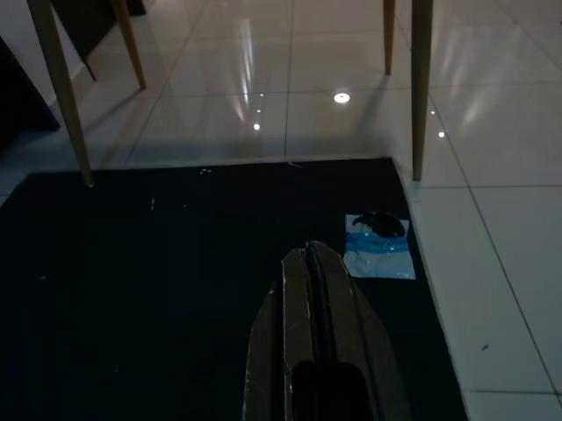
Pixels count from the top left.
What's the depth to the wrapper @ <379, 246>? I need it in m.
0.907
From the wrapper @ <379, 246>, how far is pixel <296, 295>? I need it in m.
0.863
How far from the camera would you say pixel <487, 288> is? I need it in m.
0.831
